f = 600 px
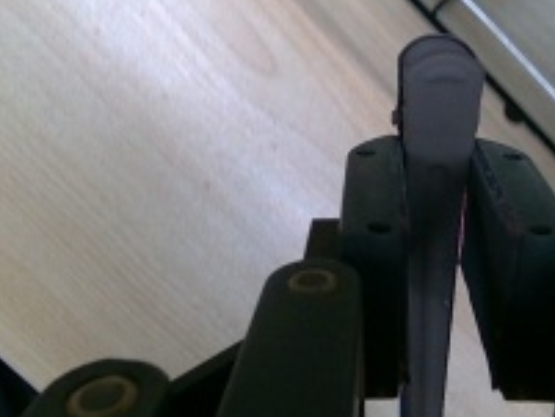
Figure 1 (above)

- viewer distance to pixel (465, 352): 185 millimetres
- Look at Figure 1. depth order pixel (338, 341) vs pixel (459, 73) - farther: pixel (459, 73)
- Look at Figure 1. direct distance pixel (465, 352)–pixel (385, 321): 121 millimetres
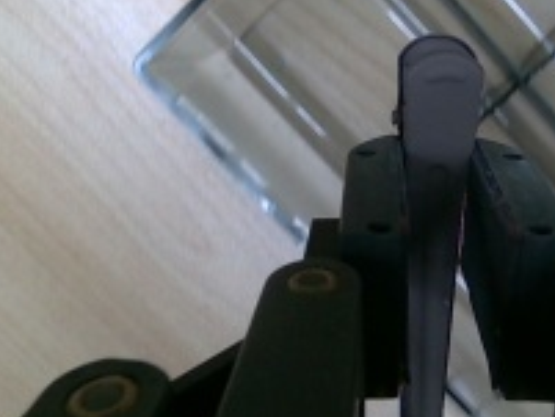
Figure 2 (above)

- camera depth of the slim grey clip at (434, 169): 92 millimetres
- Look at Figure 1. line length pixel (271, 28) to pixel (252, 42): 7 millimetres
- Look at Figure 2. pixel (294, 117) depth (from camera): 173 millimetres
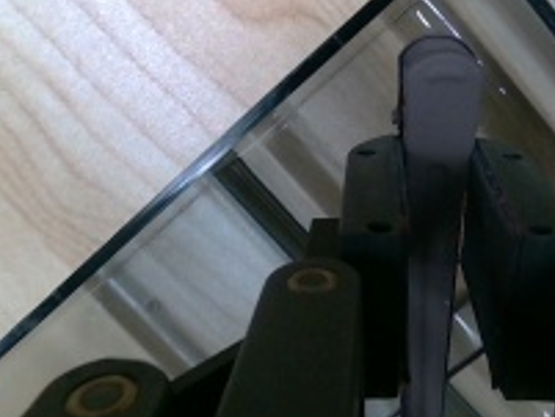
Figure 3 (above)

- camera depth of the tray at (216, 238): 147 millimetres
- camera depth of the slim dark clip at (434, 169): 92 millimetres
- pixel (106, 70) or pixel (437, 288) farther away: pixel (106, 70)
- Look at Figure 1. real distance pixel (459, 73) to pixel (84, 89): 137 millimetres
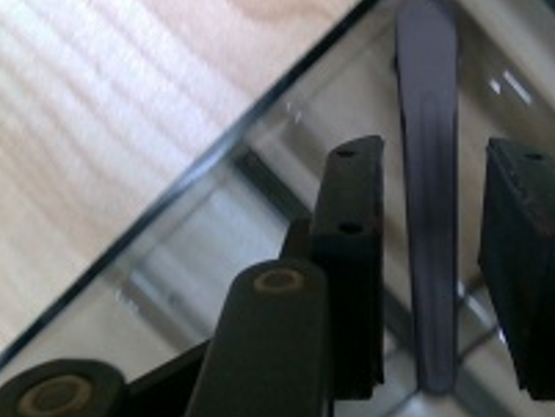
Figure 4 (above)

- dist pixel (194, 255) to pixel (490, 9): 91 millimetres
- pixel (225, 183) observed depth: 147 millimetres
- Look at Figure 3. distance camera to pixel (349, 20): 126 millimetres
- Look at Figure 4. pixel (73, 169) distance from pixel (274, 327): 105 millimetres
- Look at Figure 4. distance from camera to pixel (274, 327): 65 millimetres
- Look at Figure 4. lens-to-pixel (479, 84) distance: 128 millimetres
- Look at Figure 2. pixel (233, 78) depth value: 175 millimetres
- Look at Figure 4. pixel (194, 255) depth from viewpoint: 154 millimetres
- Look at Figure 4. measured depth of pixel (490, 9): 123 millimetres
